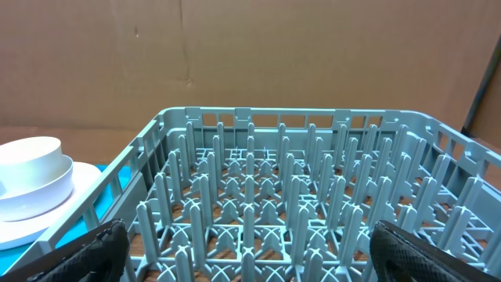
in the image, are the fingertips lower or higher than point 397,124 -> In the image, the fingertips appear lower than point 397,124.
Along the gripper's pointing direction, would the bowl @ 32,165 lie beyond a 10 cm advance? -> yes
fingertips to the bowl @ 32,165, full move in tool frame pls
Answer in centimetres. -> In the gripper's own frame, the offset from the fingertips to the bowl @ 32,165 is 28.1 cm to the left, 9.4 cm down and 20.8 cm forward.
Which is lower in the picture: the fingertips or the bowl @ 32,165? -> In the picture, the fingertips appear lower than the bowl @ 32,165.
